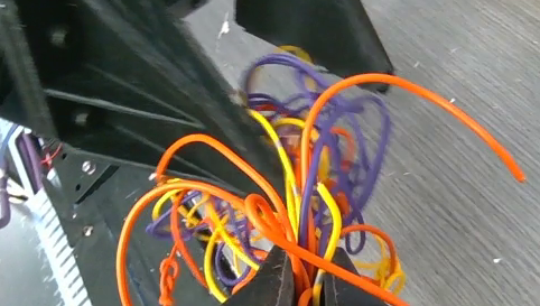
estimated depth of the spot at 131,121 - 16.6 centimeters
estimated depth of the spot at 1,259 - 45.3 centimeters
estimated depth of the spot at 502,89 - 26.1 centimeters
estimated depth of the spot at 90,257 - 39.1 centimeters
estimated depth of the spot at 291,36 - 21.0 centimeters
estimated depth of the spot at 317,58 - 20.9 centimeters
